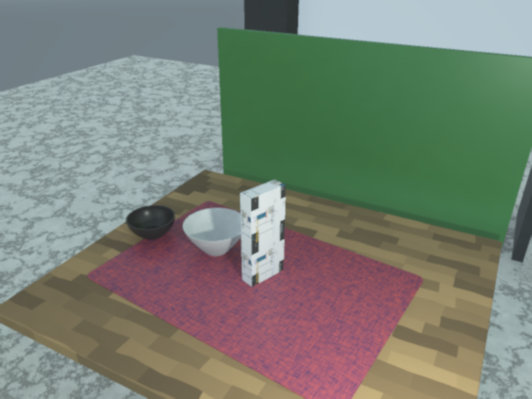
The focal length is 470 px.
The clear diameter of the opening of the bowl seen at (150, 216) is 108mm.
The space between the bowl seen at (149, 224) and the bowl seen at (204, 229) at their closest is 51mm.
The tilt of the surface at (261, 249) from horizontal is 90 degrees.
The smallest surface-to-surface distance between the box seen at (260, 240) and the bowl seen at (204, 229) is 54mm.
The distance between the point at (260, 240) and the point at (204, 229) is 219mm.
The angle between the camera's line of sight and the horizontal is 29 degrees.
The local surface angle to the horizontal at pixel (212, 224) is 56 degrees.
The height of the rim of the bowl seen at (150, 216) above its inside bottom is 43mm.
